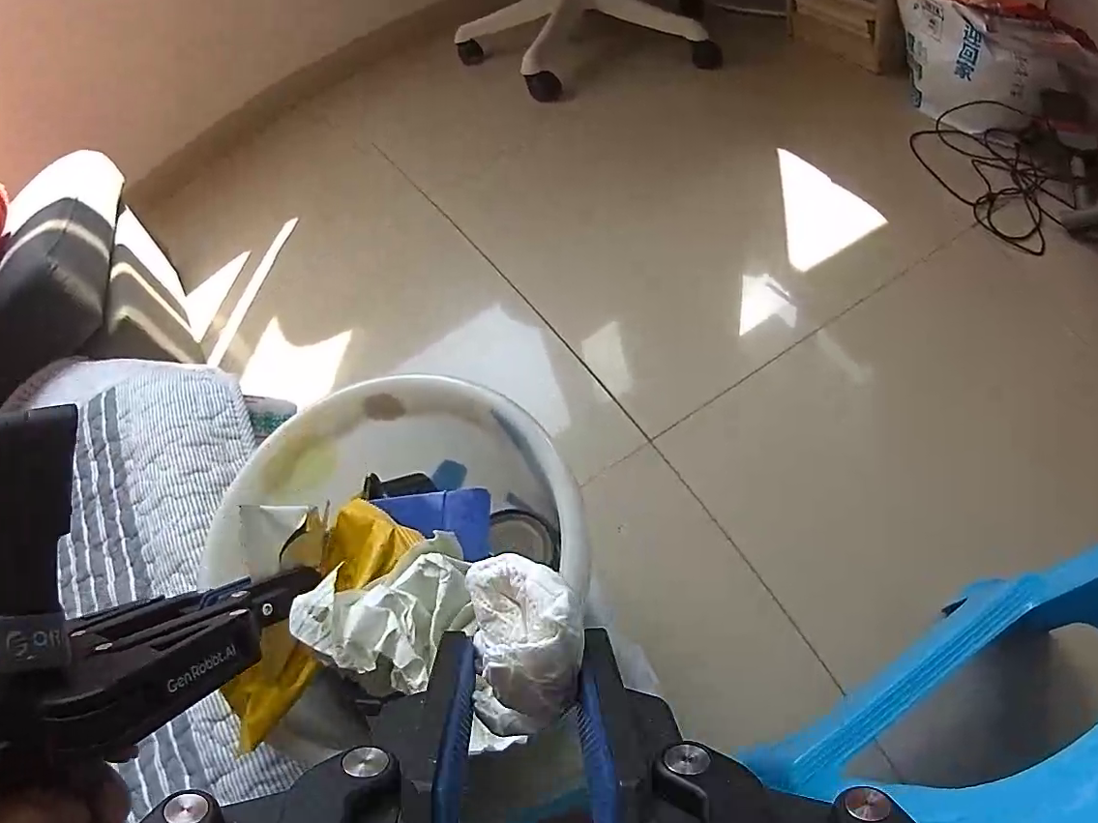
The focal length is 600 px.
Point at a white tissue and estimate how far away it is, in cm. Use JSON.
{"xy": [529, 639], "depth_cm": 10.9}
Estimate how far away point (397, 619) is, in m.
0.208
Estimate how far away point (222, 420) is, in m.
0.407
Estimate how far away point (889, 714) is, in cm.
30.1
